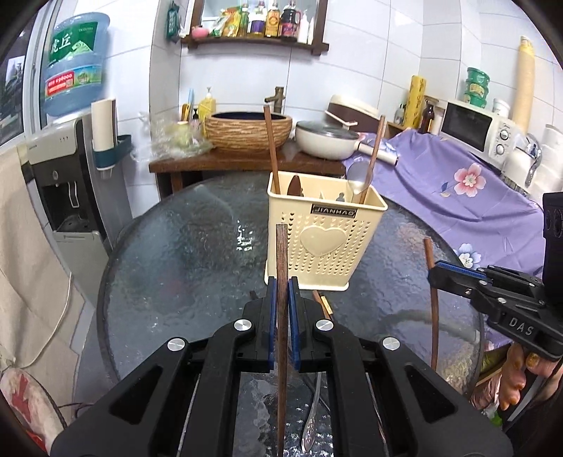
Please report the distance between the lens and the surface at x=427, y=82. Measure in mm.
About 924 millimetres.
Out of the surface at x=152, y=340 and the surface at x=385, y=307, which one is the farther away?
The surface at x=385, y=307.
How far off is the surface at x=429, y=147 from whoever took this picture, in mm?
About 860 millimetres.
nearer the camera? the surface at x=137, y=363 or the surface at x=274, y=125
The surface at x=137, y=363.
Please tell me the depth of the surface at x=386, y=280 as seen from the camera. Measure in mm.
About 349 millimetres.
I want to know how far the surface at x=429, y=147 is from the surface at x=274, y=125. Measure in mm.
About 788 millimetres.
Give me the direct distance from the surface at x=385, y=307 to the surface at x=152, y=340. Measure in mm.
About 343 millimetres.
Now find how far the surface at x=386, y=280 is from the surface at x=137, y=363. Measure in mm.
About 412 millimetres.
